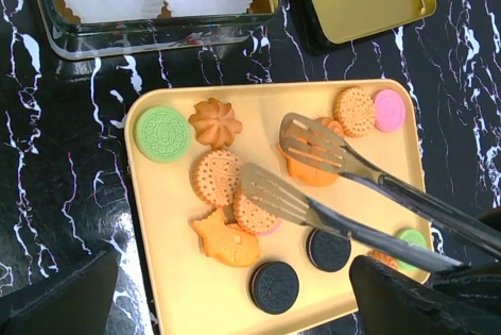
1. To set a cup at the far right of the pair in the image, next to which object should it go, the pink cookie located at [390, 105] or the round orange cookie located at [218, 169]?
the pink cookie
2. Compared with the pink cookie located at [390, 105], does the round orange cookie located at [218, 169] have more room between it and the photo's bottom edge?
no
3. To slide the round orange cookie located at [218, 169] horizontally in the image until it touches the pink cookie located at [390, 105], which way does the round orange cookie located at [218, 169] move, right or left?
right
